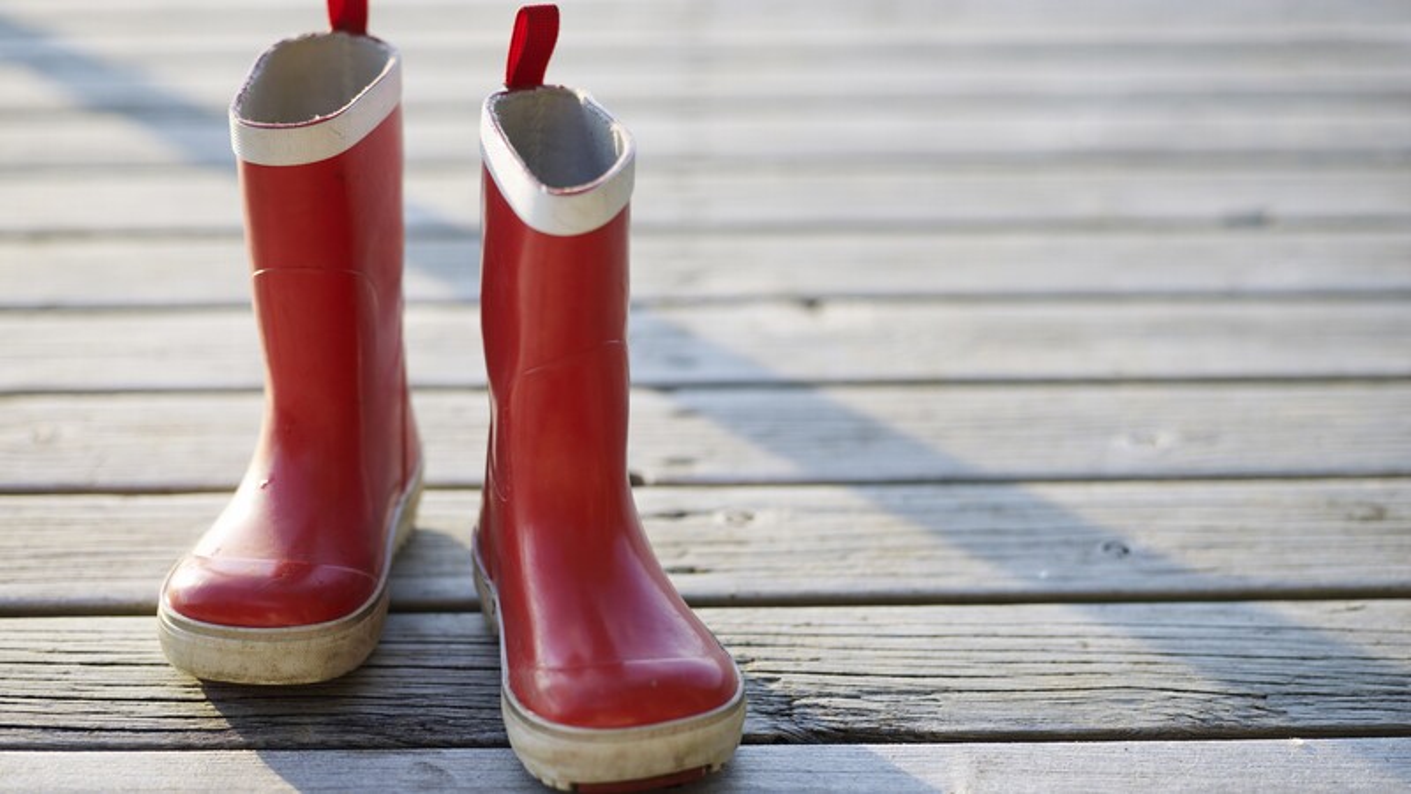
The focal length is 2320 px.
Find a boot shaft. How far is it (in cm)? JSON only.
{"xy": [327, 244], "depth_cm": 90.2}
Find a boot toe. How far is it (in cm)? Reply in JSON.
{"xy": [628, 690], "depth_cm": 83.0}
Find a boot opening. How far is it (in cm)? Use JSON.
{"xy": [311, 78], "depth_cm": 94.4}
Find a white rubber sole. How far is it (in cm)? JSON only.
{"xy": [288, 643], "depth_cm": 87.4}
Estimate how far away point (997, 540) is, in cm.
101.8
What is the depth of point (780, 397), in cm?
115.5
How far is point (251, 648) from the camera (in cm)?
87.3
